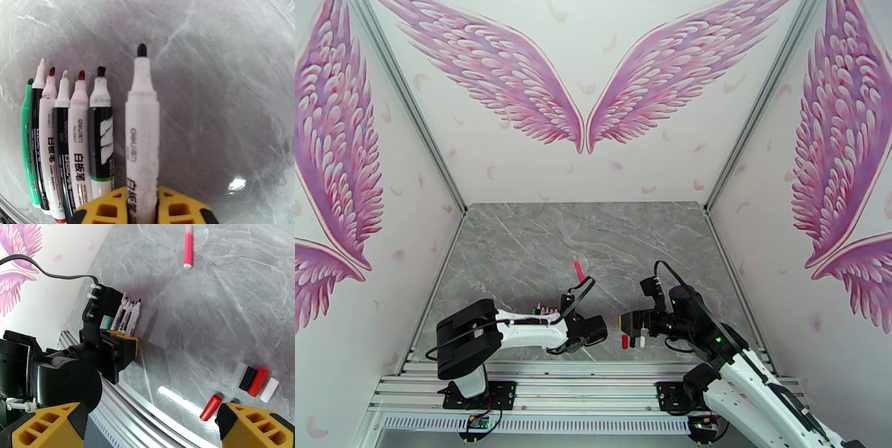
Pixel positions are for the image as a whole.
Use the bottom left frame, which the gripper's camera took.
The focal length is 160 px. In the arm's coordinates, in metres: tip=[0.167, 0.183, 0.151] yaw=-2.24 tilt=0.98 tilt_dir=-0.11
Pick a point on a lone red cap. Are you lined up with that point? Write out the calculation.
Lone red cap: at (211, 408)
Spot straight below the gripper: (215, 394)
Gap right in the picture ≈ -0.005 m
Gap up in the picture ≈ -0.018 m
Picture right, in the arm's axes = (cos(yaw), sin(yaw)) = (cos(-2.24), sin(-2.24)) = (-0.620, -0.784)
Picture up, in the arm's axes = (-sin(yaw), cos(yaw)) = (0.784, -0.620)
Move = gap right × picture right + gap up × picture up = -0.005 × (-0.620, -0.784) + (-0.018) × (0.784, -0.620) = (-0.011, 0.015) m
Target = tip + move = (0.167, 0.183) + (-0.011, 0.015) = (0.156, 0.198) m
Length of the move = √((-0.011)² + 0.015²) = 0.019 m
Lined up (within 0.02 m)? 0.019 < 0.02, so yes
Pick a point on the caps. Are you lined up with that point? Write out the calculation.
Caps: at (254, 380)
Spot straight below the gripper: (215, 394)
Gap right in the picture ≈ 0.057 m
Gap up in the picture ≈ 0.013 m
Picture right, in the arm's axes = (cos(yaw), sin(yaw)) = (cos(-2.24), sin(-2.24)) = (-0.620, -0.784)
Picture up, in the arm's axes = (-sin(yaw), cos(yaw)) = (0.784, -0.620)
Move = gap right × picture right + gap up × picture up = 0.057 × (-0.620, -0.784) + 0.013 × (0.784, -0.620) = (-0.025, -0.053) m
Target = tip + move = (0.167, 0.183) + (-0.025, -0.053) = (0.142, 0.130) m
Length of the move = √((-0.025)² + (-0.053)²) = 0.059 m
Lined up (within 0.02 m)? 0.059 ≥ 0.02, so no
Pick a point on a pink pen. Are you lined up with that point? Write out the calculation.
Pink pen: at (188, 246)
Spot straight below the gripper: (215, 394)
Gap right in the picture ≈ -0.007 m
Gap up in the picture ≈ 0.276 m
Picture right, in the arm's axes = (cos(yaw), sin(yaw)) = (cos(-2.24), sin(-2.24)) = (-0.620, -0.784)
Picture up, in the arm's axes = (-sin(yaw), cos(yaw)) = (0.784, -0.620)
Move = gap right × picture right + gap up × picture up = -0.007 × (-0.620, -0.784) + 0.276 × (0.784, -0.620) = (0.221, -0.166) m
Target = tip + move = (0.167, 0.183) + (0.221, -0.166) = (0.388, 0.017) m
Length of the move = √(0.221² + (-0.166)²) = 0.276 m
Lined up (within 0.02 m)? 0.276 ≥ 0.02, so no
